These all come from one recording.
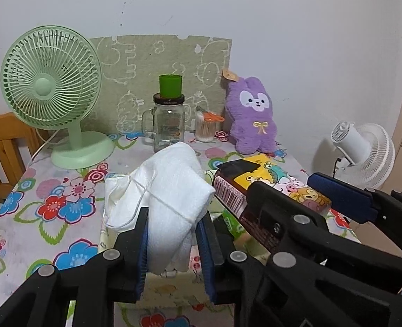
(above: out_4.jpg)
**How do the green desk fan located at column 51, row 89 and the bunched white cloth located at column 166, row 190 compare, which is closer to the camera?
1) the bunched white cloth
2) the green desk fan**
1) the bunched white cloth

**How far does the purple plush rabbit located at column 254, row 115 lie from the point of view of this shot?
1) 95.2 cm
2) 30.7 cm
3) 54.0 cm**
3) 54.0 cm

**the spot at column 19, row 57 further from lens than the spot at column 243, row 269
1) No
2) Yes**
2) Yes

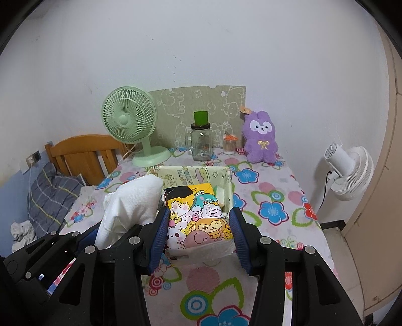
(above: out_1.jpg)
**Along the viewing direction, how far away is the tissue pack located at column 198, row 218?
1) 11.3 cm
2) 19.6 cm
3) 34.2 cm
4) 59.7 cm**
1) 11.3 cm

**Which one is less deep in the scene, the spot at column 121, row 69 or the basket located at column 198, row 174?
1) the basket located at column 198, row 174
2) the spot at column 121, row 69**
1) the basket located at column 198, row 174

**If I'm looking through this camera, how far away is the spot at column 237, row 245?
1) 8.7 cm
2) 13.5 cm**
1) 8.7 cm

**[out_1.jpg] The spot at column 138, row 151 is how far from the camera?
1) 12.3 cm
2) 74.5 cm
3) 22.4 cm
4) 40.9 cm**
2) 74.5 cm

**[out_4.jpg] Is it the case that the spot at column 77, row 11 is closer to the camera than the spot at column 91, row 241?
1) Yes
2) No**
2) No

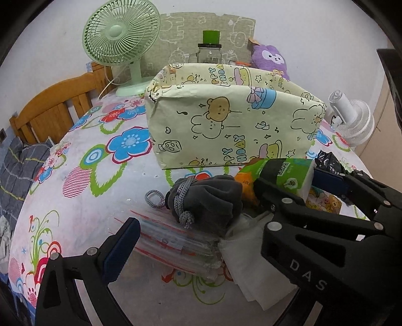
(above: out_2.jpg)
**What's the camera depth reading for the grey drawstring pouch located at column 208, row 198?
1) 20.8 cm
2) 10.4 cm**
2) 10.4 cm

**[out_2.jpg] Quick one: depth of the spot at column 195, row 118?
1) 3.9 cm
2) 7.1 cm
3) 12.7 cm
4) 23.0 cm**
3) 12.7 cm

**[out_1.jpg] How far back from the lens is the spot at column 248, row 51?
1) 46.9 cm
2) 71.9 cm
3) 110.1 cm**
1) 46.9 cm

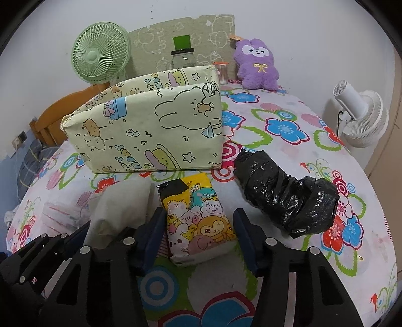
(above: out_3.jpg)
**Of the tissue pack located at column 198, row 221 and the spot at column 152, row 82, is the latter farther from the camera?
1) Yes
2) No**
1) Yes

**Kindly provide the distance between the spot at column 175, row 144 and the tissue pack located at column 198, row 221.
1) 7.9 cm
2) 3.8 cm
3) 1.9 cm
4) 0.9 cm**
1) 7.9 cm

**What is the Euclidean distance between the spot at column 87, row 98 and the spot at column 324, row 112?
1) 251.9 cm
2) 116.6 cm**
2) 116.6 cm

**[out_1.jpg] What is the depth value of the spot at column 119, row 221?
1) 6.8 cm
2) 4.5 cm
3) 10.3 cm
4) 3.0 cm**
3) 10.3 cm

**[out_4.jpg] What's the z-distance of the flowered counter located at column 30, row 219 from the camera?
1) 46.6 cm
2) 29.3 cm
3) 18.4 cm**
2) 29.3 cm

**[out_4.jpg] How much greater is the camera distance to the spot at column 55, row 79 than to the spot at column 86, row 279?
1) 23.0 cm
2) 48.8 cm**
1) 23.0 cm

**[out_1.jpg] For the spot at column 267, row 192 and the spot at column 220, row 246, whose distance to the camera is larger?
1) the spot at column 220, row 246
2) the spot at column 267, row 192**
2) the spot at column 267, row 192

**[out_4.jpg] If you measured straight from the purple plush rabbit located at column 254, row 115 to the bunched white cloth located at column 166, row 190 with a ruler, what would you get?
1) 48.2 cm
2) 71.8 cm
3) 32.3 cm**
1) 48.2 cm

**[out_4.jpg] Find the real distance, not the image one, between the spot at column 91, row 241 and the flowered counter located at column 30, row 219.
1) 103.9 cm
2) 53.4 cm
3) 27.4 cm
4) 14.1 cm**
4) 14.1 cm

